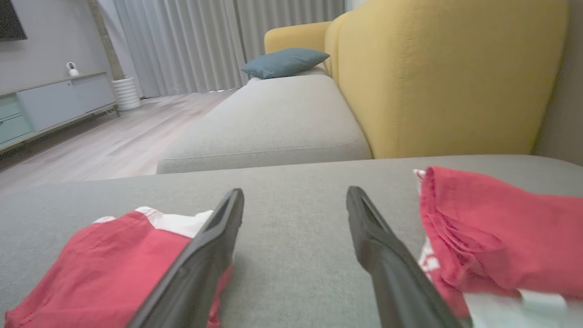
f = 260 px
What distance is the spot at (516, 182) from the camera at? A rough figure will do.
324 millimetres
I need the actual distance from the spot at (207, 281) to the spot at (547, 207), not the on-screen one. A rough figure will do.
272 millimetres
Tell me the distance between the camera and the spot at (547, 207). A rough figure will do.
204 millimetres
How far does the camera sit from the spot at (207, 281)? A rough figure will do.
72 millimetres
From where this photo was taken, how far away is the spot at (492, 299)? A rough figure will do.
167 millimetres
